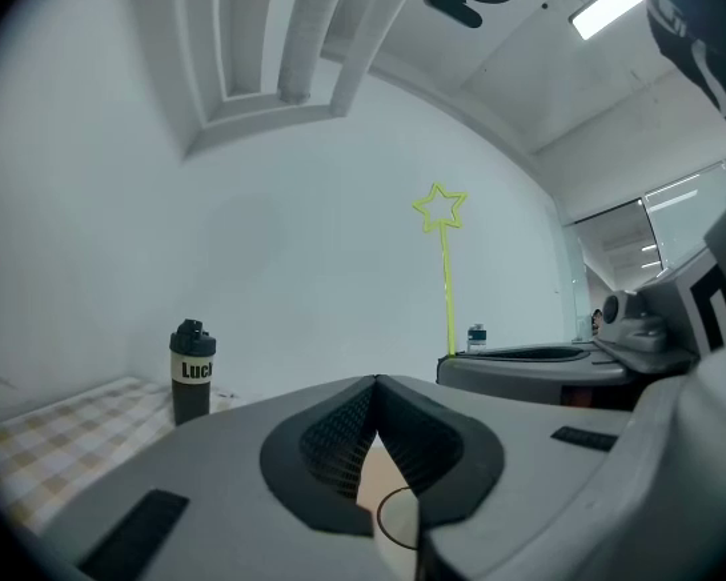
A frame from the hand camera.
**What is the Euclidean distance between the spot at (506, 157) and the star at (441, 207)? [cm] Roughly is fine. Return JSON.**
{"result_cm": 120}

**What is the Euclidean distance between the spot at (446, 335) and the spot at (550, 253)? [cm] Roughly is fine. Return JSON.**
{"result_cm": 142}

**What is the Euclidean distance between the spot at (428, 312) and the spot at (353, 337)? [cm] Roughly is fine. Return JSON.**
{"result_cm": 30}

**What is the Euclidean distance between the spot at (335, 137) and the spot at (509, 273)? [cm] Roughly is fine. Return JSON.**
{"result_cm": 114}

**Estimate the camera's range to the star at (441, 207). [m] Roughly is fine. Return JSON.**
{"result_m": 0.85}

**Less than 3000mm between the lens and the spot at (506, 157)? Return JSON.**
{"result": true}

